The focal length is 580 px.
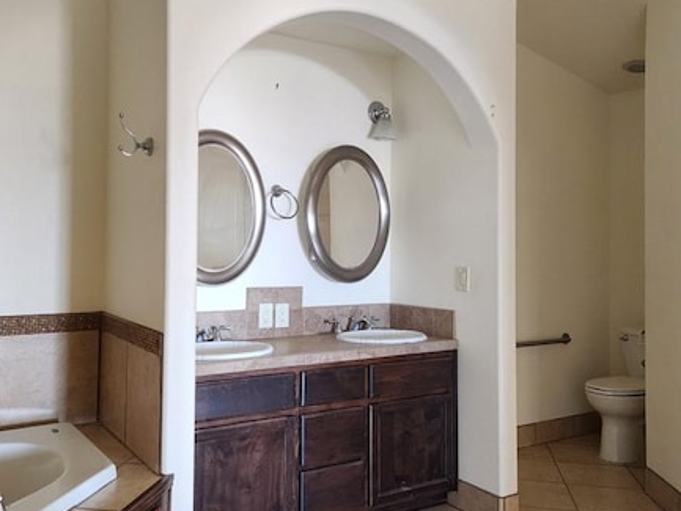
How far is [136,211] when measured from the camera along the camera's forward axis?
2064 mm

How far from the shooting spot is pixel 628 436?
3467 millimetres

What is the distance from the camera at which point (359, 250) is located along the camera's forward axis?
3.08 meters

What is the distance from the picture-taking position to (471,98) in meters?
2.57

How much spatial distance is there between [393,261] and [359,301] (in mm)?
294

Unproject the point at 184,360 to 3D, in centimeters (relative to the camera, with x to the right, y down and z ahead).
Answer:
(-50, 34, 183)

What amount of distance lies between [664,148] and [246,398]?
223 cm

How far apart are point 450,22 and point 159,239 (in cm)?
156

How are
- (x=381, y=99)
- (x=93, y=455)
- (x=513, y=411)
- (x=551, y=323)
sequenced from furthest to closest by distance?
(x=551, y=323)
(x=381, y=99)
(x=513, y=411)
(x=93, y=455)

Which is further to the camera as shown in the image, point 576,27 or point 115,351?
point 576,27

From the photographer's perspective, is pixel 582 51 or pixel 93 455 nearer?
pixel 93 455

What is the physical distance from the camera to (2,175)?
216 cm

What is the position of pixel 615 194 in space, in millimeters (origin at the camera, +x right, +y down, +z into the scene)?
(1891, -424, 4130)

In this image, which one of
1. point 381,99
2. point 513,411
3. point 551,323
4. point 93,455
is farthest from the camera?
point 551,323

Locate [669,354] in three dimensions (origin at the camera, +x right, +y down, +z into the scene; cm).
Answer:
(150, 45, 276)

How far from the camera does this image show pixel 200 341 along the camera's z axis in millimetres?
2526

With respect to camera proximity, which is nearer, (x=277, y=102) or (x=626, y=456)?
(x=277, y=102)

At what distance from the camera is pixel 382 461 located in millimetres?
2537

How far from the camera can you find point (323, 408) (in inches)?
93.1

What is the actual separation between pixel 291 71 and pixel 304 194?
2.07ft

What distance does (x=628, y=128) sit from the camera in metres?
4.08

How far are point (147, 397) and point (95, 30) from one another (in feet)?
4.96

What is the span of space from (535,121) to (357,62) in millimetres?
1287
